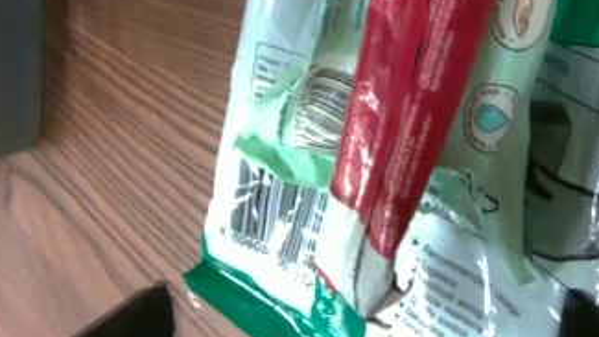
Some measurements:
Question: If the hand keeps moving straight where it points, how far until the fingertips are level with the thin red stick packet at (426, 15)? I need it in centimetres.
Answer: 2.5 cm

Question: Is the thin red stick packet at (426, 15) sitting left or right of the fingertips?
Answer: Right

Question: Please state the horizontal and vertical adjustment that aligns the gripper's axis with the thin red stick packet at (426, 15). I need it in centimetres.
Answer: 1.0 cm right and 4.2 cm up

